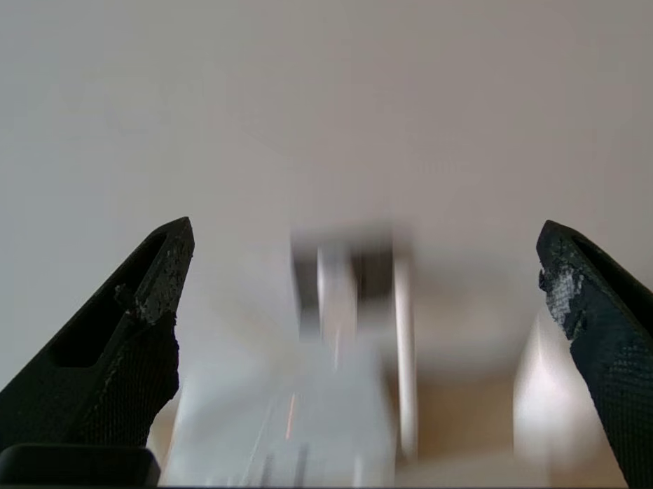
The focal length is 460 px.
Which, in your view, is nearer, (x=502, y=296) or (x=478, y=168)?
(x=478, y=168)

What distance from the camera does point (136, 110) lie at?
0.301 metres

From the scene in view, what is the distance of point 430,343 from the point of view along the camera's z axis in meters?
0.446

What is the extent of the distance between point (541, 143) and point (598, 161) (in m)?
0.054

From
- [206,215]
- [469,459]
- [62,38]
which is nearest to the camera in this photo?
[62,38]

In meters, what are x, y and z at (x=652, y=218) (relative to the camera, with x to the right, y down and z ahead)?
(0.284, -0.023, 0.392)

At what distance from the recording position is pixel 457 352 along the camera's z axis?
45.6 centimetres

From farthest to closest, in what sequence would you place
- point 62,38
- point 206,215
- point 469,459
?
point 469,459 → point 206,215 → point 62,38

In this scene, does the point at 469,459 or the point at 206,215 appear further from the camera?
the point at 469,459

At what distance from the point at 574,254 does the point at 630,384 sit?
0.029 meters

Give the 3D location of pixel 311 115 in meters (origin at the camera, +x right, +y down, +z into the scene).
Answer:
(-0.010, -0.089, 0.316)

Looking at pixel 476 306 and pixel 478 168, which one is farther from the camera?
pixel 476 306

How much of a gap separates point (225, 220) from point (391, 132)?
140 mm

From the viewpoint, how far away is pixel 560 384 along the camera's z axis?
1.261ft

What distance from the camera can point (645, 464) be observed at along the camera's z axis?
7.4cm

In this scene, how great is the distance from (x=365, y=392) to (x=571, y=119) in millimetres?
302

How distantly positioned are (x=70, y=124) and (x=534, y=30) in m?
0.313

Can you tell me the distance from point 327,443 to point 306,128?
279 millimetres

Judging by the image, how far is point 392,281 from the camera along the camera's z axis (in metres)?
0.397

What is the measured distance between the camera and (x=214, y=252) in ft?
1.199

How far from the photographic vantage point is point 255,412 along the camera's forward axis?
446 millimetres

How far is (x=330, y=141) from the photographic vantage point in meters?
0.327

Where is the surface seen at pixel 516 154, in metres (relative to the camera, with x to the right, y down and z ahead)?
(0.145, -0.069, 0.347)
